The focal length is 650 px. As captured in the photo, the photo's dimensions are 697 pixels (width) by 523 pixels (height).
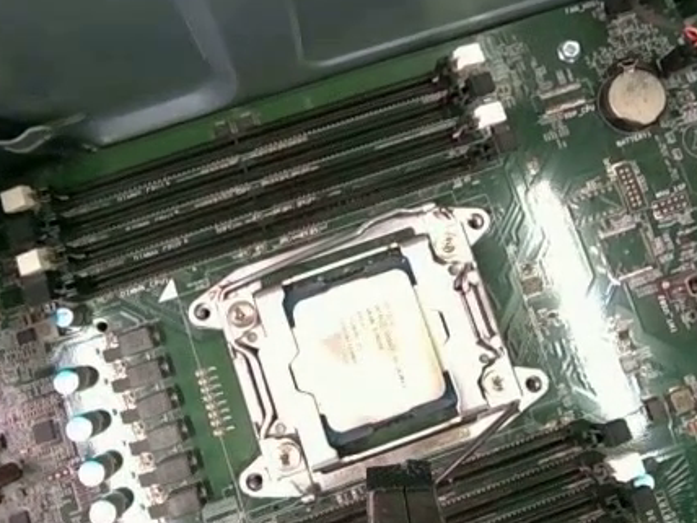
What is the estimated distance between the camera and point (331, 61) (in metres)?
0.211

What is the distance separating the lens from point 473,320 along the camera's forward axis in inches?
8.11

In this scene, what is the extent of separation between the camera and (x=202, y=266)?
0.213 meters

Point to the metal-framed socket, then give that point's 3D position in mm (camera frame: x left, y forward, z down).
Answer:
[370, 352], at (-7, 202, 28)

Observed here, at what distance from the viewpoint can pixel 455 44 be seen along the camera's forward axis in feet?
0.719

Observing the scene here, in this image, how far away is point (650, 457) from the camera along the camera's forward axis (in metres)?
0.208

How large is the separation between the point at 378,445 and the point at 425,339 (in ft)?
0.118

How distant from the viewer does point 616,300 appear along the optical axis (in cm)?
21.3

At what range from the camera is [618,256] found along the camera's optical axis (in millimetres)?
214

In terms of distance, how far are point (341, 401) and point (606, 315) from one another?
9.2 centimetres

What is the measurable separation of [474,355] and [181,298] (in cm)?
9.6

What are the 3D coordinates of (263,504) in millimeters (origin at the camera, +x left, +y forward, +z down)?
(27, 205, 76)

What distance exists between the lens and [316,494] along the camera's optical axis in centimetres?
20.4

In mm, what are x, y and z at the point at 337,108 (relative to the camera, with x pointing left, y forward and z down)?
(3, 215, -51)

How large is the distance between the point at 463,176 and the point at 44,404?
0.154 meters
